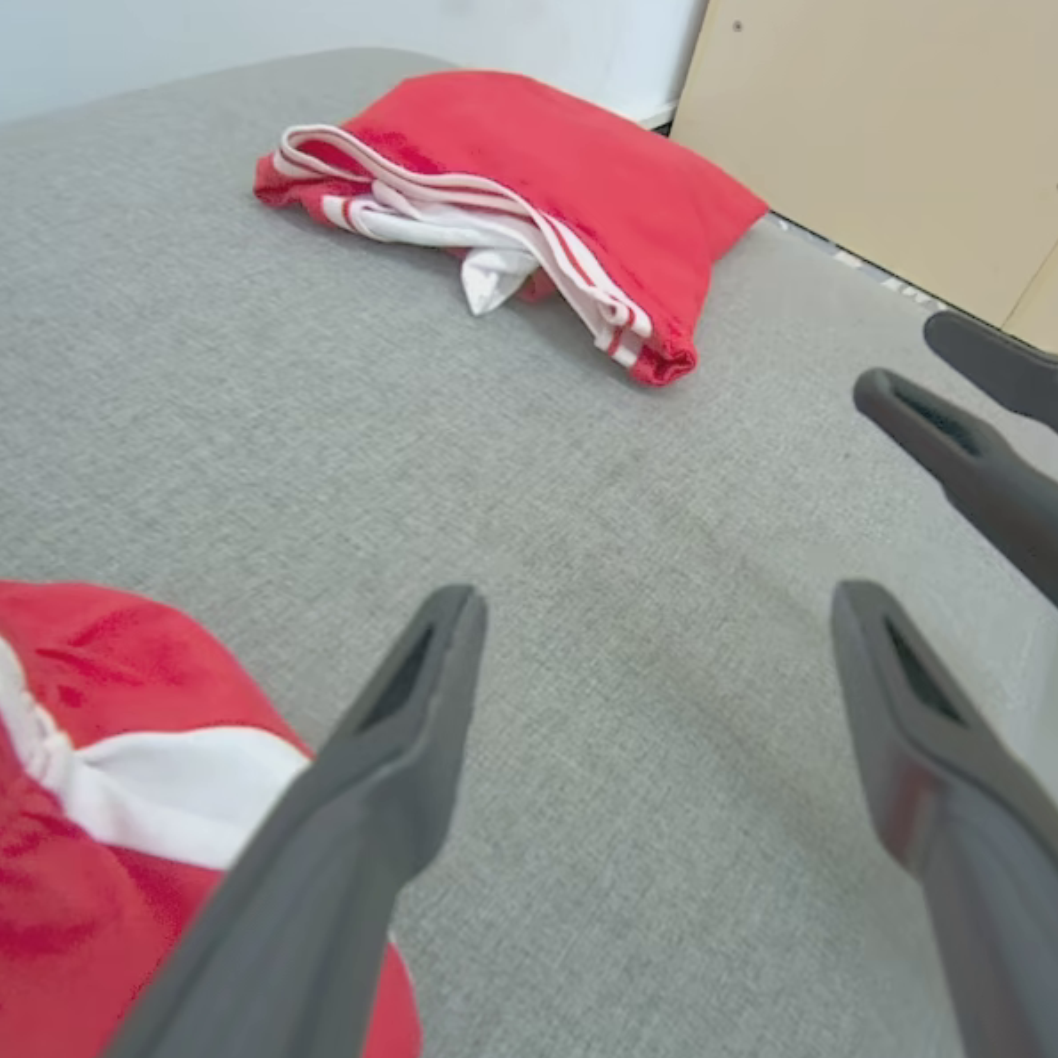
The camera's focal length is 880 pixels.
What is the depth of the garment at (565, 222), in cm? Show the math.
True size ≈ 16.2 cm
Edge pixels: (345, 123), (708, 287)
Size in pixels = √((708 − 345)² + (287 − 123)²) = 398 px
Depth = focal length × true size / size in pixels = 880 × 16.2 / 398 = 35.8 cm
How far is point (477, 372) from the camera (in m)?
0.301
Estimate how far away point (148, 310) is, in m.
0.277
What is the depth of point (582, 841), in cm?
19.6
